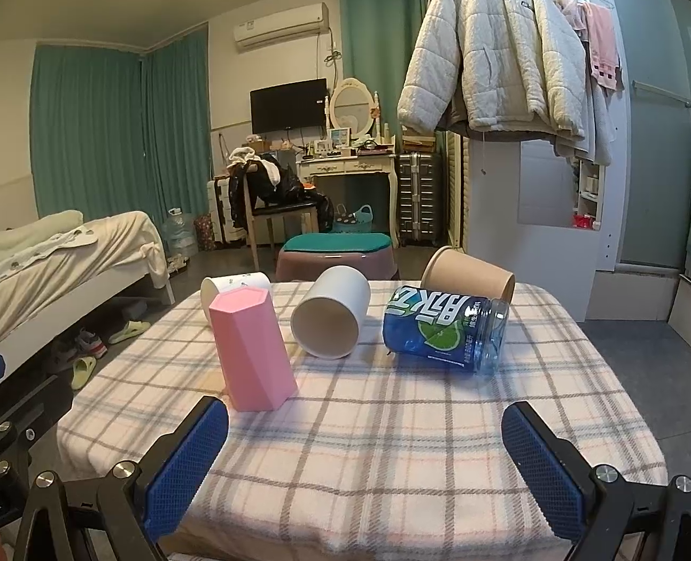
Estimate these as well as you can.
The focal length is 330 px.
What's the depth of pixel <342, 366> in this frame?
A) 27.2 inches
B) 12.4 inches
B) 12.4 inches
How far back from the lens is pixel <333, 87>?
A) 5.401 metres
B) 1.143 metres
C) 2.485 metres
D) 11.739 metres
C) 2.485 metres
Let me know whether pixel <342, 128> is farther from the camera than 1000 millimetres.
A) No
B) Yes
B) Yes
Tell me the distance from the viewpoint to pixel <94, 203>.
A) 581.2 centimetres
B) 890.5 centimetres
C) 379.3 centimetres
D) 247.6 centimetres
D) 247.6 centimetres
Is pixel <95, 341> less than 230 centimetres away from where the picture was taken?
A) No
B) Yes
B) Yes
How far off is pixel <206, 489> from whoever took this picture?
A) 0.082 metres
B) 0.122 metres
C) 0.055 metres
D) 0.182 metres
D) 0.182 metres
